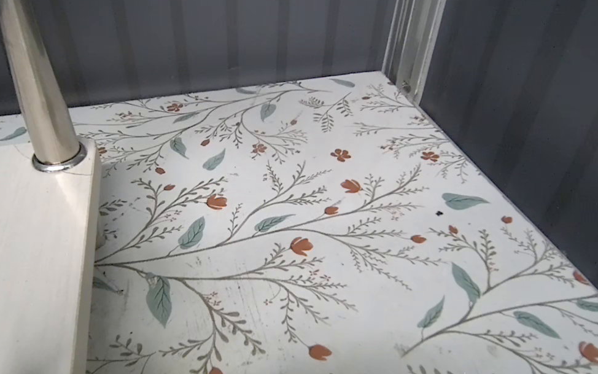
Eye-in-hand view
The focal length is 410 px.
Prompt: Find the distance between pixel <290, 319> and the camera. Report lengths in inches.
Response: about 9.4 in

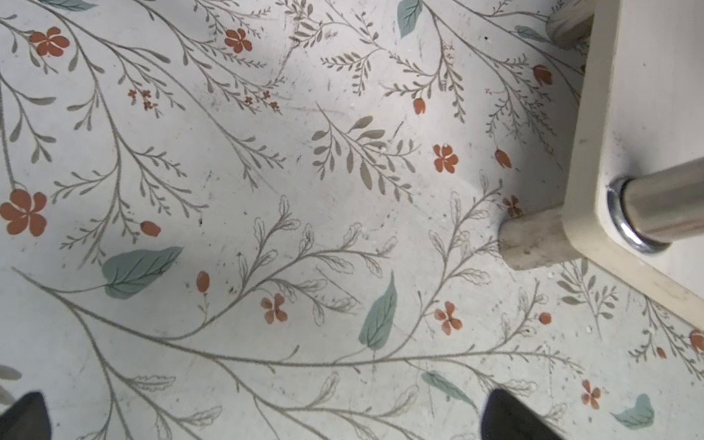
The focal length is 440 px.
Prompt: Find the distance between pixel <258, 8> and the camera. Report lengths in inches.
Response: about 8.8 in

